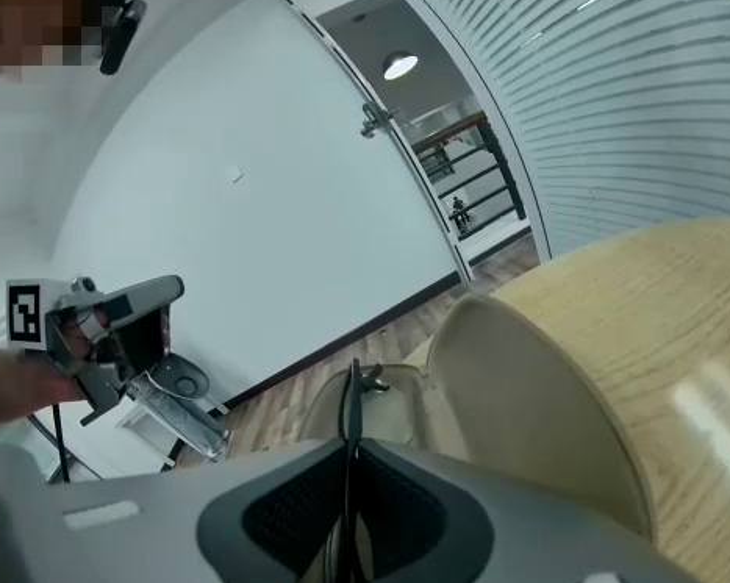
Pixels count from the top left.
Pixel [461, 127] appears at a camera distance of 1459 mm.
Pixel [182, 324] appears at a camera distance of 1713 mm.
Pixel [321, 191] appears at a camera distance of 1399 mm.
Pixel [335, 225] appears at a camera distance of 1482 mm.
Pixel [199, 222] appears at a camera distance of 1425 mm.
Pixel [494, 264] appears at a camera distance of 1581 mm.
